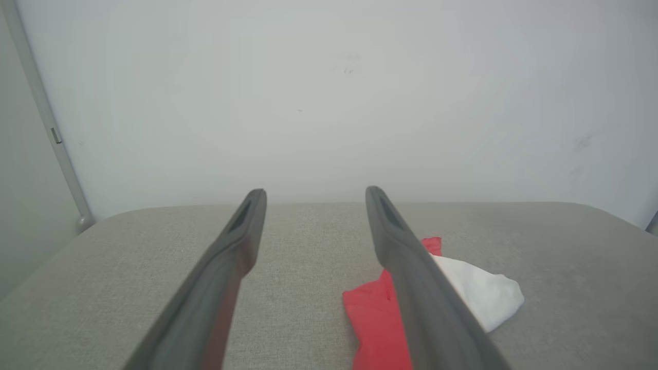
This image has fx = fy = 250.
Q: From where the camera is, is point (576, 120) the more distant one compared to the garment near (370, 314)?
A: yep
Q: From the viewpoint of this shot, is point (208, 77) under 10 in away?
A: nope
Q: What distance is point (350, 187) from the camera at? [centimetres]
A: approx. 67.5 cm
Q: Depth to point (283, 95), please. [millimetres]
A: approx. 568 mm
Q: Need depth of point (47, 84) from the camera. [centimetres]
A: approx. 50.2 cm
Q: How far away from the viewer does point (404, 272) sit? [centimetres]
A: approx. 6.9 cm
